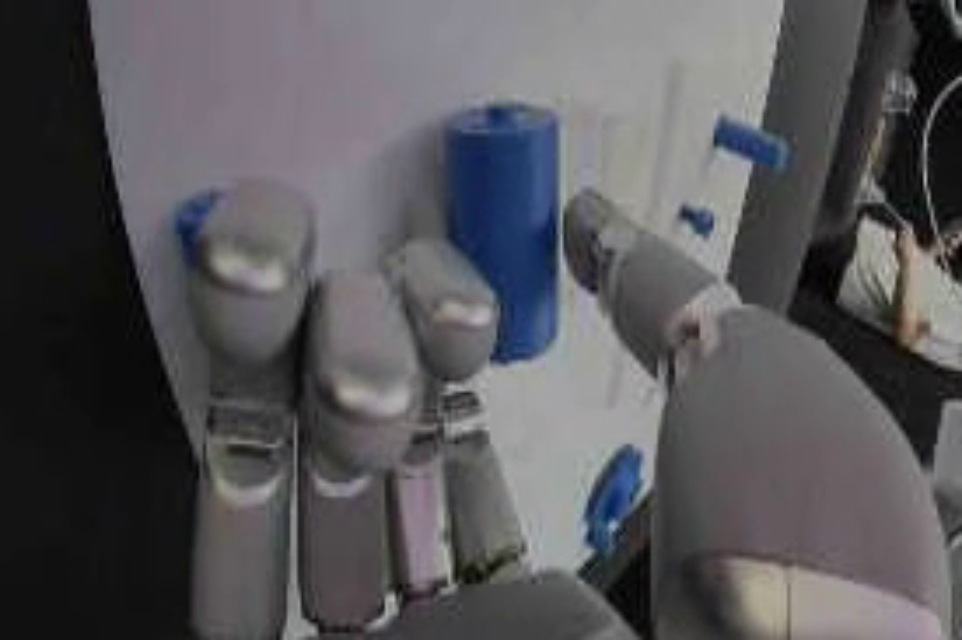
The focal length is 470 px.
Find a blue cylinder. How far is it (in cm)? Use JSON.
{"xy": [501, 162], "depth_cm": 12.4}
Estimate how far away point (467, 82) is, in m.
0.135
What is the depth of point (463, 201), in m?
0.132
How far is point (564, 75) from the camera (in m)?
0.161
